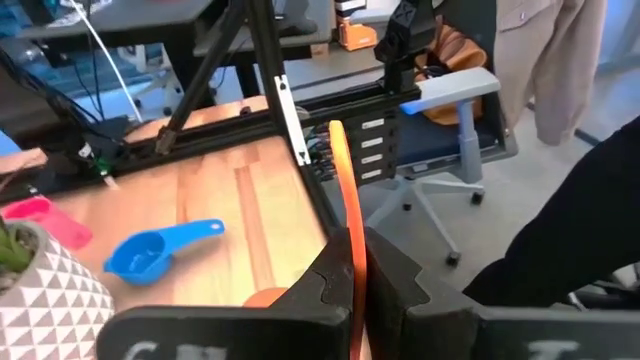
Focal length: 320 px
**In this image, which is closer: point (397, 188) or point (178, 140)?**
Point (178, 140).

**Please report the distance between the lens and point (135, 193).**
525 millimeters.

**Is point (289, 131) set back farther from the camera than point (400, 91)? Yes or no?**
No.

**Point (289, 131) and point (178, 140): distance?**
213 millimeters.

**How far is point (188, 159) away from point (397, 188)?**
965 millimeters.

**What's the extra depth of point (188, 159) beyond point (136, 211)?**
89 millimeters.

